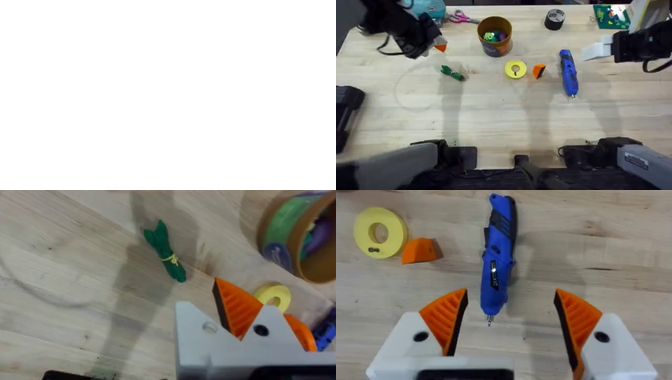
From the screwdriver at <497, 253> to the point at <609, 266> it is 21.4 centimetres.
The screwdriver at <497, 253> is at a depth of 31.9 centimetres.
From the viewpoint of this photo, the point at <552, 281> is 36.6 centimetres away.
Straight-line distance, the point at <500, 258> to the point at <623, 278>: 23.8 centimetres.
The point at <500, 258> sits 31.9 centimetres from the camera.
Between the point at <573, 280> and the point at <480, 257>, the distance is 18.1 centimetres.
